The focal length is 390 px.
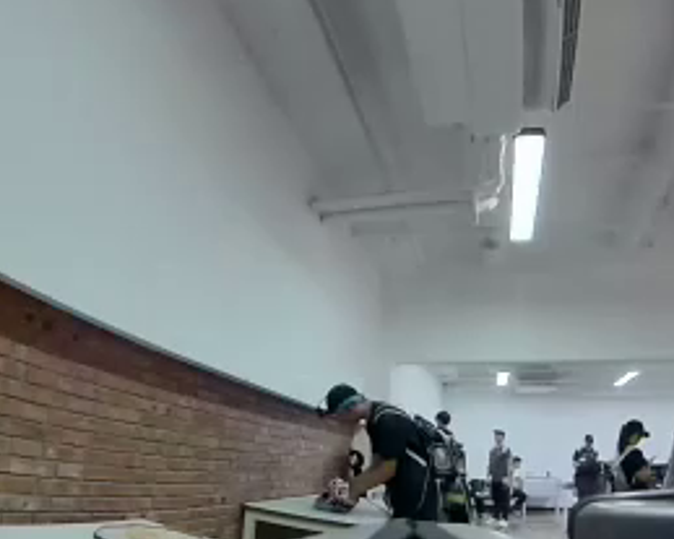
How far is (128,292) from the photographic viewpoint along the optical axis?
1.442 metres

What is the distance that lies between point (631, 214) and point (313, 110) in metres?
3.221

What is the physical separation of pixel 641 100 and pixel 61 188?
3376 millimetres

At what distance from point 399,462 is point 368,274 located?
7.626ft

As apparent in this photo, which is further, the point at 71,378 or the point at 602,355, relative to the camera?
the point at 602,355

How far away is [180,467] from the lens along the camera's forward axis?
1708 millimetres

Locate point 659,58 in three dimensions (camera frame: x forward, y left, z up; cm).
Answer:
(196.5, -202.0, 148.7)

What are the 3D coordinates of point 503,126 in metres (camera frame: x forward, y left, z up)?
(2.014, -0.884, 0.812)

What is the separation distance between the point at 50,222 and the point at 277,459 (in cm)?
202.5

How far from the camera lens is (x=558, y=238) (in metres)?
3.940

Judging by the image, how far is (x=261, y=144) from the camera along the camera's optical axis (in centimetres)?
239.2

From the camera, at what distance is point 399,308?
14.135 feet

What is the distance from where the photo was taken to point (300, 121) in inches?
108.34

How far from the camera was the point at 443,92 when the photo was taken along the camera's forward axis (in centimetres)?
191.6

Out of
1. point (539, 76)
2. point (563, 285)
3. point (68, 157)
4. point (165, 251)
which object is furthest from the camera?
point (563, 285)

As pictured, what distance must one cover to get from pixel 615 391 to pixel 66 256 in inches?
234.95

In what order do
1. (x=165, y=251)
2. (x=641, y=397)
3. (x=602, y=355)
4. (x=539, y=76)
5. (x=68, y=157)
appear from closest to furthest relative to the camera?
(x=68, y=157) < (x=165, y=251) < (x=539, y=76) < (x=602, y=355) < (x=641, y=397)

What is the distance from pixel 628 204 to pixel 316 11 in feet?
10.734

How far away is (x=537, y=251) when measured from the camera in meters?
4.048

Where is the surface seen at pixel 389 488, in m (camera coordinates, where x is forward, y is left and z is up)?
(2.101, -0.283, -1.301)

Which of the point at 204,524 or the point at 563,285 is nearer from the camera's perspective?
the point at 204,524

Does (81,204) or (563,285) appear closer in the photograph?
(81,204)

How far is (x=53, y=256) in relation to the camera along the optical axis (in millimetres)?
1165
